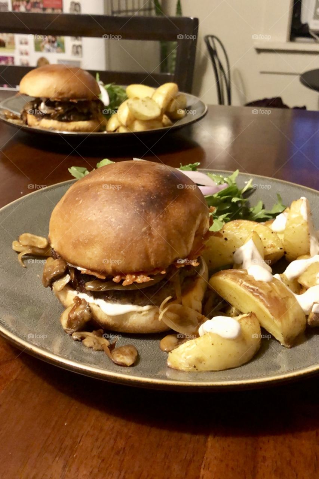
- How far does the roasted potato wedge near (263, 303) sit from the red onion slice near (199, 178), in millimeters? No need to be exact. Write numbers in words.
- Two hundred twenty-two millimetres
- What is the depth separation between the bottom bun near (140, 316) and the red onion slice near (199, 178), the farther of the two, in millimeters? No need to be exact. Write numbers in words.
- One hundred eighty-four millimetres
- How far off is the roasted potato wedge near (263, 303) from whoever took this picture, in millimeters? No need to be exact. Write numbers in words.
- Four hundred thirty-three millimetres
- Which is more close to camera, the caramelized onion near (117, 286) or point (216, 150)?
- The caramelized onion near (117, 286)
